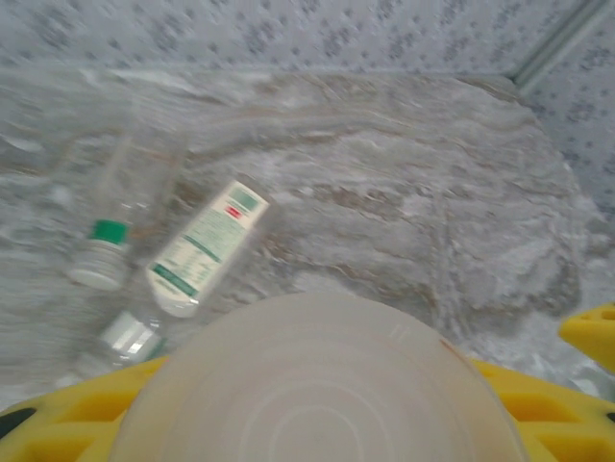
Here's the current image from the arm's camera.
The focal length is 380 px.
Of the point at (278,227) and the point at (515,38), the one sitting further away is the point at (515,38).
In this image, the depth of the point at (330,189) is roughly 18.0 in.
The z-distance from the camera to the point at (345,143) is 19.7 in.
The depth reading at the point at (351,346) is 2.9 in.
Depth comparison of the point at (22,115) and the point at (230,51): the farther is the point at (230,51).
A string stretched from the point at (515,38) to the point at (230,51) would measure 19.9 in.
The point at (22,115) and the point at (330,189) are 13.1 in apart.
